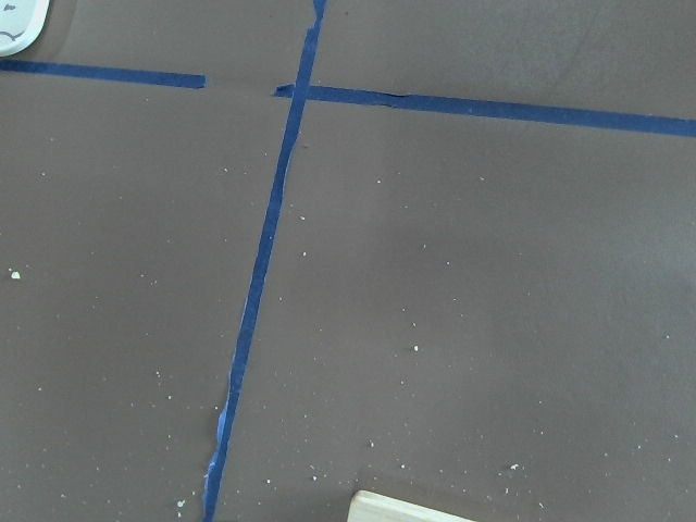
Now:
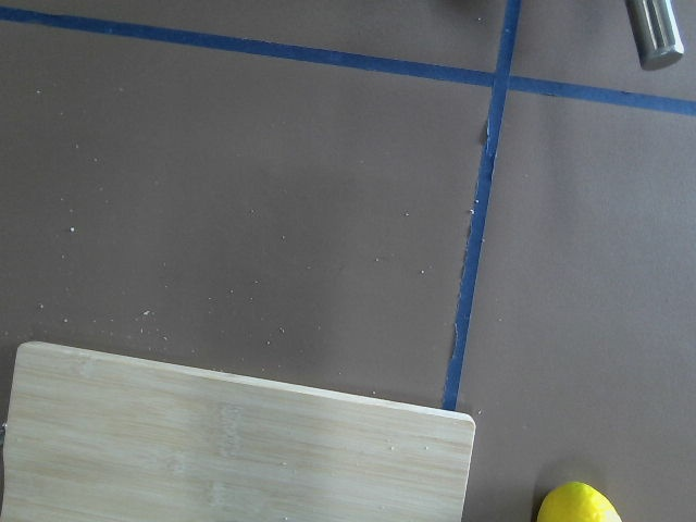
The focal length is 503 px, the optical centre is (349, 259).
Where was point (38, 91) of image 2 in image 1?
[378, 181]
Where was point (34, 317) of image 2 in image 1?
[362, 457]
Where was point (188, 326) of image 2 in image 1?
[575, 492]
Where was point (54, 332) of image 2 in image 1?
[388, 480]
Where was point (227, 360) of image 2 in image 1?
out of view
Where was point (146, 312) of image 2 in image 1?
[514, 466]
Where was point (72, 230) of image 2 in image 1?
[416, 349]
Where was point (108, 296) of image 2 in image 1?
[460, 439]
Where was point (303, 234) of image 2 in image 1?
out of view
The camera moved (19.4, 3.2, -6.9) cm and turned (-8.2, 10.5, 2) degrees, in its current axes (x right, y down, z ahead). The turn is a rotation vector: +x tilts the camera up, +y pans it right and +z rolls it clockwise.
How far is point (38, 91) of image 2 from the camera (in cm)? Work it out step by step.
Match in image 1: (378, 181)
Lens distortion: small
With the camera's turn undone = (378, 181) rotated by (8.2, -10.5, -2) degrees = (281, 105)
Shift in x = 281 - 38 = 243 px
Pixels from centre = 281 - 349 = -68 px
Depth = (focal length * move right - pixels from centre * move ahead) / shift = (503 * 19.4 - (-68) * (-6.9)) / 243 = (9758.2 - 469.2) / 243 = 9289 / 243 = 38.2 cm
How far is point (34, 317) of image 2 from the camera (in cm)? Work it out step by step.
Match in image 1: (362, 457)
Lens distortion: small
With the camera's turn undone = (362, 457) rotated by (8.2, -10.5, -2) degrees = (276, 380)
Shift in x = 276 - 34 = 242 px
Pixels from centre = 276 - 349 = -73 px
Depth = (focal length * move right - pixels from centre * move ahead) / shift = (503 * 19.4 - (-73) * (-6.9)) / 242 = (9758.2 - 503.7) / 242 = 9254.5 / 242 = 38.2 cm
